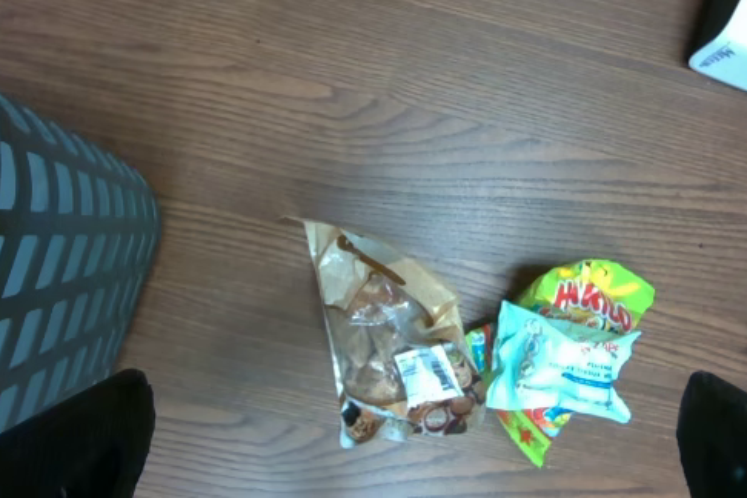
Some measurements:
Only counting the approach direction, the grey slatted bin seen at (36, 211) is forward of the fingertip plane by 11 centimeters.
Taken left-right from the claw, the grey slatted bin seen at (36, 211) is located 15 centimeters to the left.
